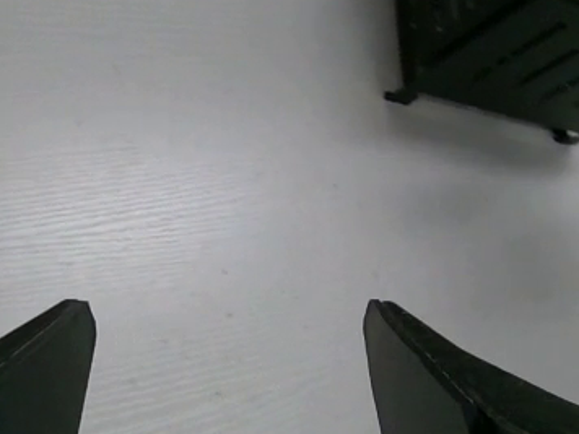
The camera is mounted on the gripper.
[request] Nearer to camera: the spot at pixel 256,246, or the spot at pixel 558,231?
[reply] the spot at pixel 256,246
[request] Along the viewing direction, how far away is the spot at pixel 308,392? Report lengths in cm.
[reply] approx. 34.3 cm
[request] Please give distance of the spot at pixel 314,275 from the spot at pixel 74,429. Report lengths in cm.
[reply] approx. 24.4 cm
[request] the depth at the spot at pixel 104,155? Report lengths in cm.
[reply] approx. 32.1 cm
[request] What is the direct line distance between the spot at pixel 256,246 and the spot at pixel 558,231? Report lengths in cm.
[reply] approx. 25.7 cm
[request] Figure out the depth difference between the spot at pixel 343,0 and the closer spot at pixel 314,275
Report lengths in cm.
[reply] approx. 7.1 cm
